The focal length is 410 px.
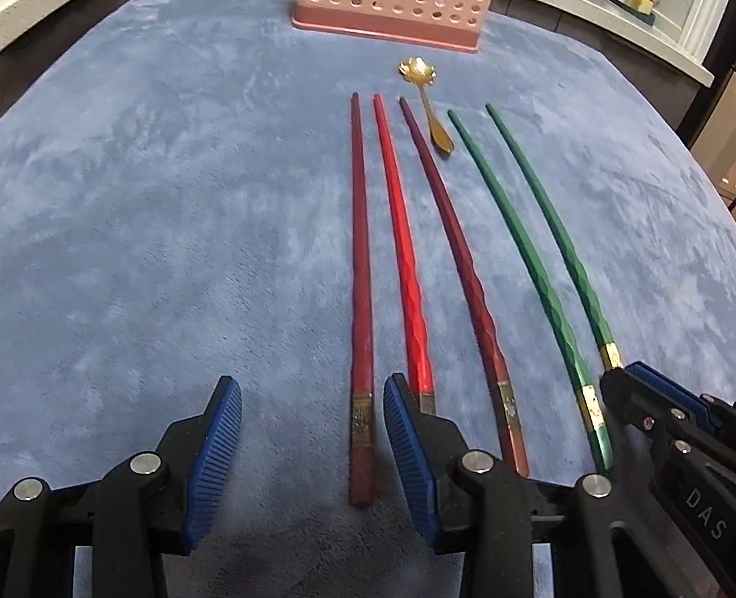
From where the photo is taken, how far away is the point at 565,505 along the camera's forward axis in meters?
0.074

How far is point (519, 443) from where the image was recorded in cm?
14.6

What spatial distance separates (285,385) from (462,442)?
0.251 feet

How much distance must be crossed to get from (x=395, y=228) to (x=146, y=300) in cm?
11.7

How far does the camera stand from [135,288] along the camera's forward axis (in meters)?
0.153

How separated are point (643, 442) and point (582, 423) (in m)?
0.043

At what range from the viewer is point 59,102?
213 mm

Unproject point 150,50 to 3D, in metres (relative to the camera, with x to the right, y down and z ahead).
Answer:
(-0.176, -0.209, 0.264)

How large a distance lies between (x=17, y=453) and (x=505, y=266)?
23.2cm

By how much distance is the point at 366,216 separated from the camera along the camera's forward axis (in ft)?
0.645

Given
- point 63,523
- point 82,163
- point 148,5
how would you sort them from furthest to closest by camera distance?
point 148,5
point 82,163
point 63,523

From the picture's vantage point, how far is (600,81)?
40.6cm

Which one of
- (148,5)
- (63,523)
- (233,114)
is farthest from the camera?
(148,5)

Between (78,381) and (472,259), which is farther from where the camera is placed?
(472,259)

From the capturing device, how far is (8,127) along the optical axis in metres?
0.193

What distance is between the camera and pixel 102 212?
17.0 cm

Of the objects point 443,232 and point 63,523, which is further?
point 443,232

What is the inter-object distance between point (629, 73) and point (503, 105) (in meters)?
0.761

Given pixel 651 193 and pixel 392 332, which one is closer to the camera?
pixel 392 332

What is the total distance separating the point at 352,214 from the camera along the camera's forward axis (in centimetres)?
19.6

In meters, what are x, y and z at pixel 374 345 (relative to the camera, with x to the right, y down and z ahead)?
(0.003, 0.018, 0.162)

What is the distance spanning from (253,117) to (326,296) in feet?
0.437

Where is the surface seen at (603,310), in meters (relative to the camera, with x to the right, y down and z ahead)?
(0.128, 0.008, 0.197)
